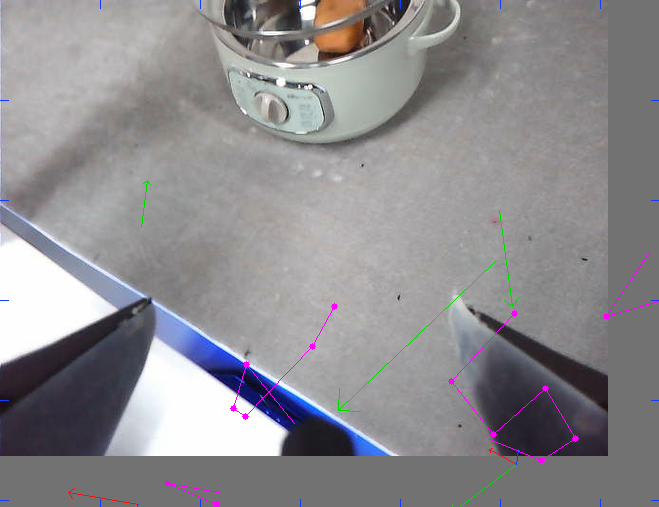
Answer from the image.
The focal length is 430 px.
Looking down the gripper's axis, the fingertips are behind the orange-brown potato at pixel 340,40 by 16.3 in.
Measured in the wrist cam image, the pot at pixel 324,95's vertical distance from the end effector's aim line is 1.6 in up.
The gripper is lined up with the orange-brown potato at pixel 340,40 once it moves 1.3 in right and 3.7 in up.
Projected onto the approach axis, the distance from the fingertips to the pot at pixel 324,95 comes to 13.1 in.
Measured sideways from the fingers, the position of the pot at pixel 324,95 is 0.5 in right.
